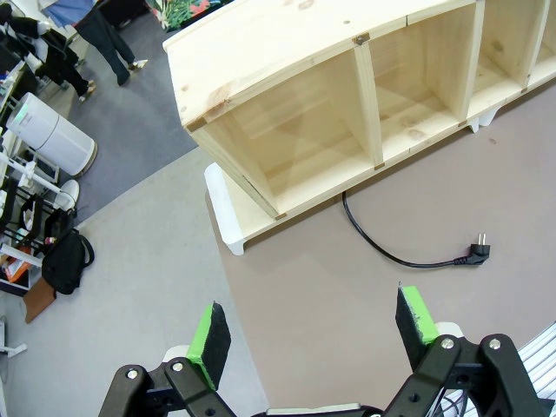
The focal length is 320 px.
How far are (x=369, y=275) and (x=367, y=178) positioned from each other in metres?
0.184

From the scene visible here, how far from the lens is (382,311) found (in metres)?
0.484

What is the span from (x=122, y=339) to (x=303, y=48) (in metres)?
1.844

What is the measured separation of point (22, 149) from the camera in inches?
91.14

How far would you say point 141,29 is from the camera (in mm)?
3052

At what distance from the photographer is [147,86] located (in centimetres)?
243.7

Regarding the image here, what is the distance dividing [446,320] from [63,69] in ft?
11.953

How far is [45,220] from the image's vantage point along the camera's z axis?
2.158m

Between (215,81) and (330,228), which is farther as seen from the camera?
(330,228)

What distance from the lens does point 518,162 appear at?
0.481 metres

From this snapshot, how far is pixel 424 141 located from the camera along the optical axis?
1.623ft

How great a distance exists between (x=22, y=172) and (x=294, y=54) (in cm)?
240.4

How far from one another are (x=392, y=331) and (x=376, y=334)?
0.087ft

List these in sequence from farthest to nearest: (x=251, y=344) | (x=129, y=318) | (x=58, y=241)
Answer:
(x=58, y=241) > (x=129, y=318) > (x=251, y=344)

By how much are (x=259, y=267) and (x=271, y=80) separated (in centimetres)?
36.9

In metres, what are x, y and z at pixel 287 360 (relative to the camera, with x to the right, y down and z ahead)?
(0.017, 0.255, 0.504)

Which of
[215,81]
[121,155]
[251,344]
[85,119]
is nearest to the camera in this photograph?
[215,81]

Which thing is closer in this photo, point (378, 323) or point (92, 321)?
point (378, 323)

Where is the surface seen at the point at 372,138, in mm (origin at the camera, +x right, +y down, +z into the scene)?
(140, -111, 444)

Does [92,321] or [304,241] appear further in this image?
[92,321]

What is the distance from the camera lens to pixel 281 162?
1.888 feet

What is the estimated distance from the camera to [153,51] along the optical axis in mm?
2668

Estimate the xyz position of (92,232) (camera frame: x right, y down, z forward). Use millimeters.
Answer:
(-1338, 138, 2000)
